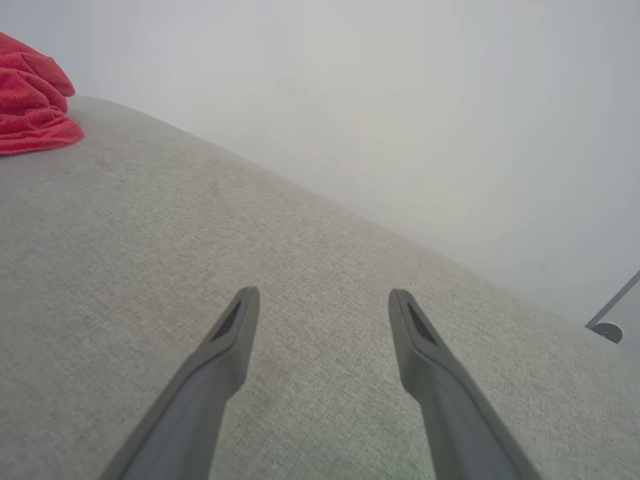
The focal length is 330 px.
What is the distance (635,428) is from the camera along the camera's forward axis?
7.49 inches

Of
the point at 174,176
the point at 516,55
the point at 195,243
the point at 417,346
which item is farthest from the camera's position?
the point at 516,55

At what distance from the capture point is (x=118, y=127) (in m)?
0.382

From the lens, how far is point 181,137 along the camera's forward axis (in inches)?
16.33

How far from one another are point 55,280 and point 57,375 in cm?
6.1

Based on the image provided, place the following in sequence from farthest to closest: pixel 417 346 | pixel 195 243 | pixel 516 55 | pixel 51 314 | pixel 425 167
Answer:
1. pixel 425 167
2. pixel 516 55
3. pixel 195 243
4. pixel 51 314
5. pixel 417 346

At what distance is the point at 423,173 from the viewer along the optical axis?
52.1 cm

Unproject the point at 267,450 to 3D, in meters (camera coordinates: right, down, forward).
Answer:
(-0.022, 0.085, 0.133)

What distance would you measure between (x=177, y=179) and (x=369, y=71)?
1.157 ft

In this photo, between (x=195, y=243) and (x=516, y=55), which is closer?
(x=195, y=243)

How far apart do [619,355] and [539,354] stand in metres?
0.097

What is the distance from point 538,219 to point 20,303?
555 millimetres

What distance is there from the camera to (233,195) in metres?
0.306

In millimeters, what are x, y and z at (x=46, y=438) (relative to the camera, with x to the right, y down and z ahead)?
(-103, 75, 118)

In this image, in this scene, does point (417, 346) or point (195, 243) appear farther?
point (195, 243)

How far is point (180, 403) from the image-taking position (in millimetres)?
64

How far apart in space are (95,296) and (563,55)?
52.3 centimetres

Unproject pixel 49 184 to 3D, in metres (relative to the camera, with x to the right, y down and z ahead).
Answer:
(-0.207, -0.043, 0.245)

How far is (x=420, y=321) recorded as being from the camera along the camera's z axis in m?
0.090

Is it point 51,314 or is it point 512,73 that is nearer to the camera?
point 51,314

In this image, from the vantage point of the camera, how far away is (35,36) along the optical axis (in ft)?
2.730

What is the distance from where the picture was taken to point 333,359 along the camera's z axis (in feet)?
0.577

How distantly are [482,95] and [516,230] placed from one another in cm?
19.9
